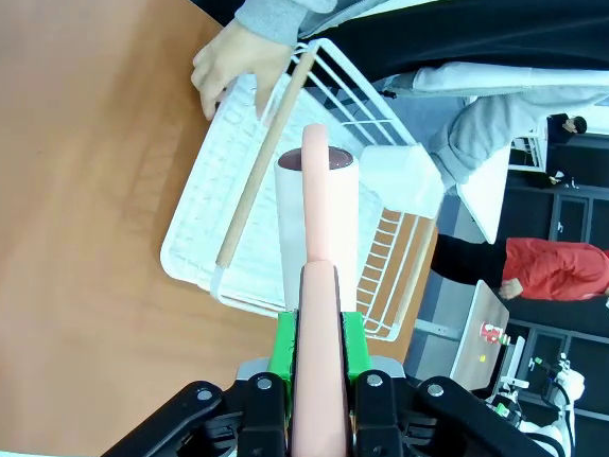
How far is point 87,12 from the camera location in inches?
12.92

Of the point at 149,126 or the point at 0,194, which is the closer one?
the point at 0,194

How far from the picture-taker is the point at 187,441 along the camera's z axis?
8.6 cm

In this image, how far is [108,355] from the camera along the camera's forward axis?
1.319 feet

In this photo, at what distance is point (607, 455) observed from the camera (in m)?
2.717

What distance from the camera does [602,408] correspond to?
300.5cm

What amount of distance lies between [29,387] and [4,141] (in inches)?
10.37

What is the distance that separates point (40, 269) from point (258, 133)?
33.9 cm

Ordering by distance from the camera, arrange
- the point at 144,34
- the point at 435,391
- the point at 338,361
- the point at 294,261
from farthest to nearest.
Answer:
the point at 144,34 > the point at 294,261 > the point at 338,361 > the point at 435,391

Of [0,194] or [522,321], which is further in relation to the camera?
[522,321]

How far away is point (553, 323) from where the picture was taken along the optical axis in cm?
380.5

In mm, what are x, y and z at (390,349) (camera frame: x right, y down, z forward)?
(225, 316, 954)

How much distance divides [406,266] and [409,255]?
0.102 ft

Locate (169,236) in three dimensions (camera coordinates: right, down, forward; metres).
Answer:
(-0.164, 0.010, 0.447)

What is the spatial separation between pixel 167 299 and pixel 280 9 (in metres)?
0.366

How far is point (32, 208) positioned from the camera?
32.3 cm

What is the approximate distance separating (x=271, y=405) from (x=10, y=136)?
0.374 metres

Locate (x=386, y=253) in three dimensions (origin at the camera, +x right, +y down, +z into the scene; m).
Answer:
(0.186, 0.057, 0.854)

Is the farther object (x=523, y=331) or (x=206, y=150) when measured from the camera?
(x=523, y=331)

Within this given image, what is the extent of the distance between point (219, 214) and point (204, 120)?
0.125 meters

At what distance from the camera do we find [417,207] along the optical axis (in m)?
0.732

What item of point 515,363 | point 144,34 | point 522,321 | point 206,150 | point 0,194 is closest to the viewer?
point 0,194

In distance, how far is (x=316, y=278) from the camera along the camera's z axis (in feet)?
0.492
